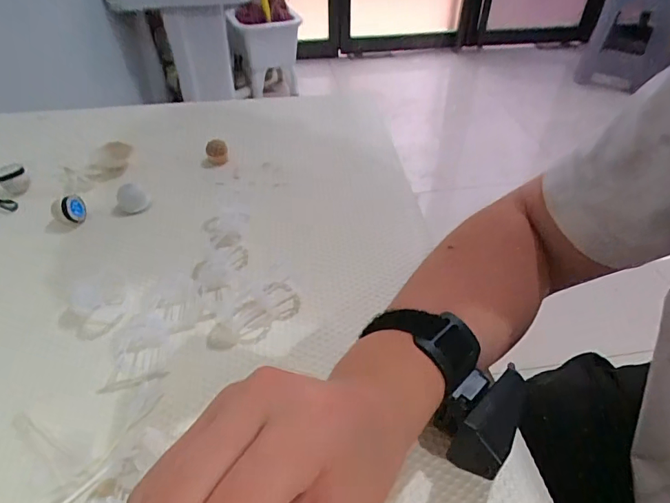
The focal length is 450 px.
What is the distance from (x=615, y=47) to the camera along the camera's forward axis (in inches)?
82.64

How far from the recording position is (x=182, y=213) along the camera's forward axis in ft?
1.501

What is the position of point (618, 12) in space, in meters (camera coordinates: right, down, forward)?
(1.267, -1.067, 2.003)

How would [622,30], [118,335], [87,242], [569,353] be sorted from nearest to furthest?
[118,335]
[87,242]
[569,353]
[622,30]

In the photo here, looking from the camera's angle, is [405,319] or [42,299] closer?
[405,319]

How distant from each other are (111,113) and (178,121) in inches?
3.24

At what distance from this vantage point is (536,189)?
35.8 centimetres

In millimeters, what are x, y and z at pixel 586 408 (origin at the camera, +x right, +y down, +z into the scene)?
(242, 151, 431)

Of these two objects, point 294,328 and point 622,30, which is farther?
point 622,30

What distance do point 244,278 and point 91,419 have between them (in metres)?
0.151

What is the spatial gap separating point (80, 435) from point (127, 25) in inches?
64.74

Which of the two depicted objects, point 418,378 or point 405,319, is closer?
point 418,378

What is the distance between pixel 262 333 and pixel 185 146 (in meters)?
0.311

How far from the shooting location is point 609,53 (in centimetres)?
211.3

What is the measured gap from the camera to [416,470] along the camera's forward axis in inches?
11.09

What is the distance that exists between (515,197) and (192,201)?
313mm

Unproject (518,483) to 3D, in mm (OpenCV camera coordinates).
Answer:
(112, 142, 275)

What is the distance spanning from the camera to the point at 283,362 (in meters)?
0.343

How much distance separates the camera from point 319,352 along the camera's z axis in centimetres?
34.6

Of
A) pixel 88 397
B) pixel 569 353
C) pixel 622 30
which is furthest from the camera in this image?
pixel 622 30

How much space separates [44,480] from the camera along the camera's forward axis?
27.9cm

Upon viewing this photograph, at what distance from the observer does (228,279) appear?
1.294ft

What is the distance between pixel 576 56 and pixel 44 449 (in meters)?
2.481
